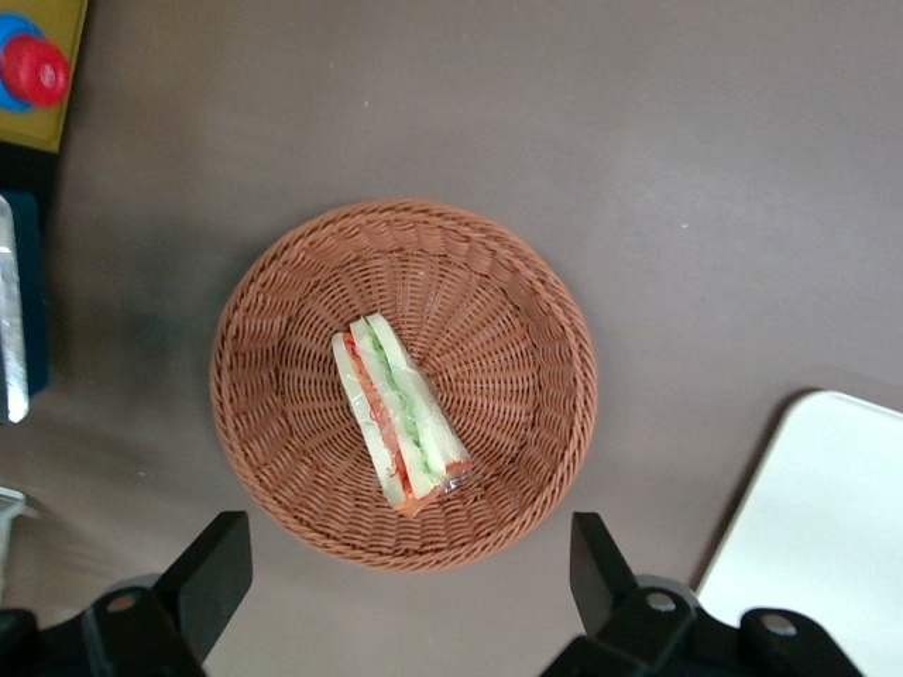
Prompt: Which direction, left or right, is a sideways-moving arm going if it passes over the sandwich before the red stop button at (35, 71)?
Response: left

Prompt: Put a dot at the midpoint of the red stop button at (35, 71) and the sandwich: is the red stop button at (35, 71) to the dot's right or left?
Response: left

Prompt: Sliding a ruler held flat across the picture from its top edge downward, which of the sandwich or the red stop button at (35, 71) does the ruler reach first?
Response: the red stop button

Prompt: With scissors working down from the picture's top, which of the red stop button at (35, 71) or the sandwich do they reach first?
Response: the red stop button

